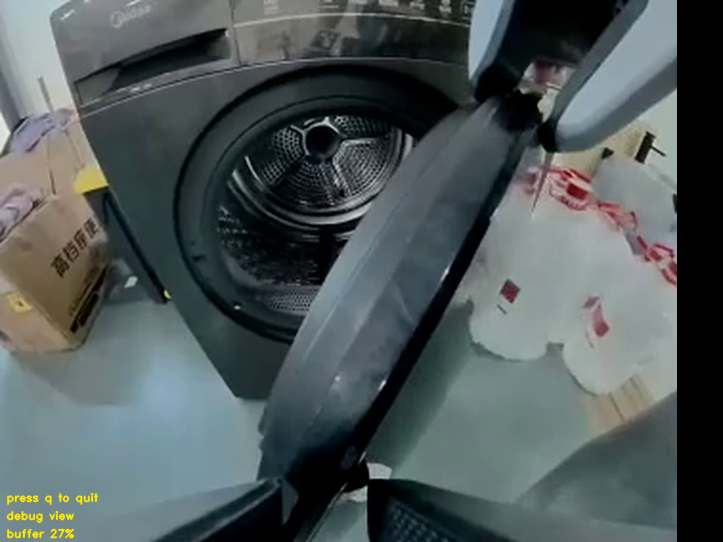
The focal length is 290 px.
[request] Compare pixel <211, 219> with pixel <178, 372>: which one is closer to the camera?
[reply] pixel <211, 219>
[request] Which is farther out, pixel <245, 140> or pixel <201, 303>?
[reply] pixel <201, 303>
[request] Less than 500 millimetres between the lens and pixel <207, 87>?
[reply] Yes.
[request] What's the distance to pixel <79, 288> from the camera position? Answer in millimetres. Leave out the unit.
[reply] 921
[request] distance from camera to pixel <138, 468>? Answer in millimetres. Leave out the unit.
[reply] 549
